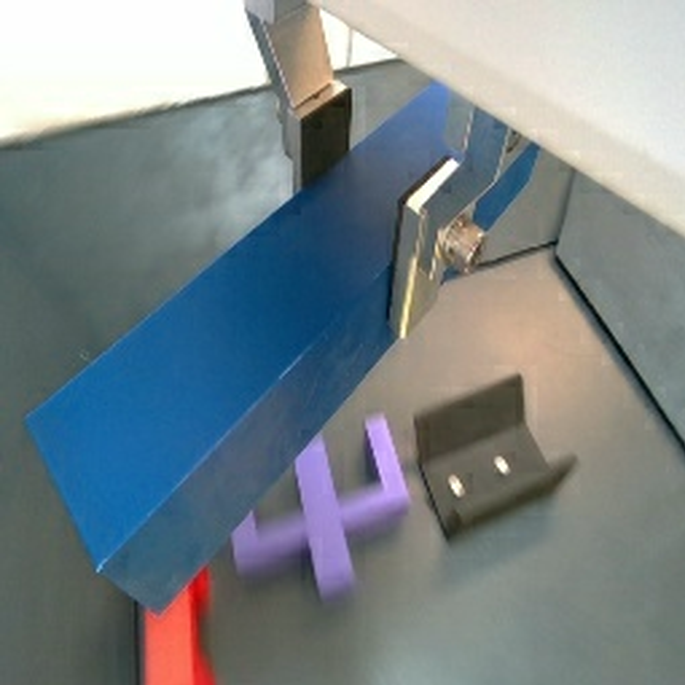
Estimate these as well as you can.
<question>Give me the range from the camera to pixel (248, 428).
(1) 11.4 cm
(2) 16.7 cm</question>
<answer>1</answer>
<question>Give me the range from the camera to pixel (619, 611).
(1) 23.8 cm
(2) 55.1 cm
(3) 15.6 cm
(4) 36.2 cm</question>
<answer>4</answer>
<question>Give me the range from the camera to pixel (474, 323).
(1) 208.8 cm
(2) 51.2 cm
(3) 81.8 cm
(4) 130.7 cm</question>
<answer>2</answer>
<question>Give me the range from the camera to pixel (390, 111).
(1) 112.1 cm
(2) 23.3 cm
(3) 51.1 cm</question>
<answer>3</answer>
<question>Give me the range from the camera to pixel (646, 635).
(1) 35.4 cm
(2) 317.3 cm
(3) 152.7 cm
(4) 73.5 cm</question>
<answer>1</answer>
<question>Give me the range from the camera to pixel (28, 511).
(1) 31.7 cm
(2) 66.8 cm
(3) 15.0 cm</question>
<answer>1</answer>
